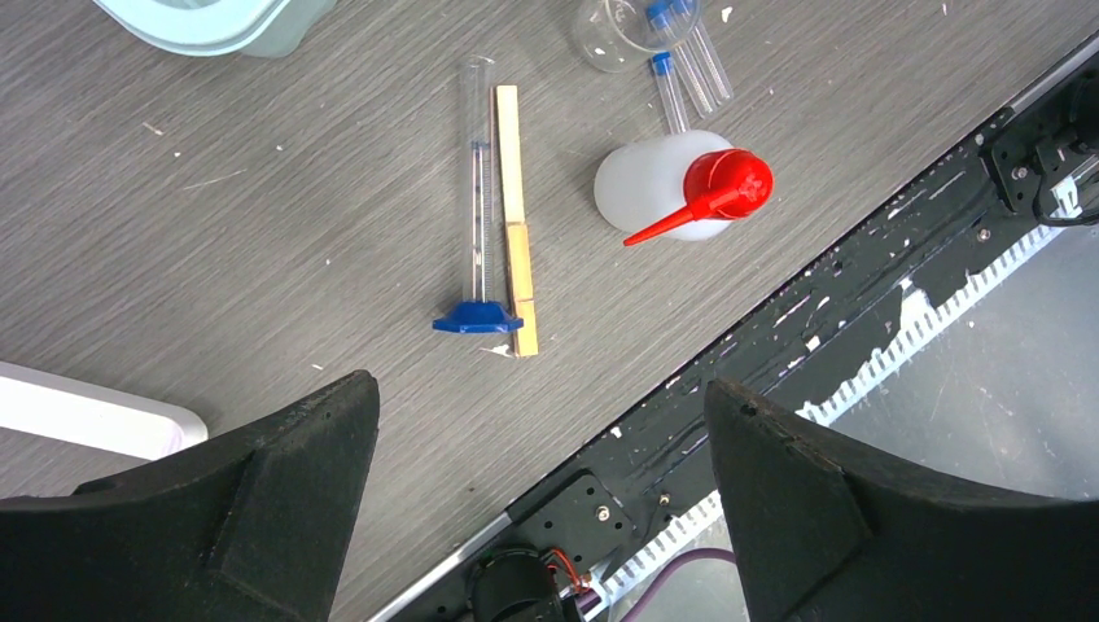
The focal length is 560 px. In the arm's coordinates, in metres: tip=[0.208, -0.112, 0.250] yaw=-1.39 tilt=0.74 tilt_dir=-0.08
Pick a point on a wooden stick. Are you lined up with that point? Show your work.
Wooden stick: at (520, 277)
Where the gripper would land, going straight down: (467, 287)
Offset right in the picture ≈ 0.035 m
Offset up in the picture ≈ 0.006 m
Picture right, in the arm's axes = (cos(yaw), sin(yaw)) = (cos(-1.39), sin(-1.39)) = (0.180, -0.984)
Picture up, in the arm's axes = (-sin(yaw), cos(yaw)) = (0.984, 0.180)
Move = offset right · picture right + offset up · picture up = 0.035 · (0.180, -0.984) + 0.006 · (0.984, 0.180) = (0.012, -0.033) m
Target = tip + move = (0.208, -0.112) + (0.012, -0.033) = (0.220, -0.145) m
Length of the move = √(0.012² + (-0.033)²) = 0.035 m
Lined up (within 0.02 m)? 0.035 ≥ 0.02, so no
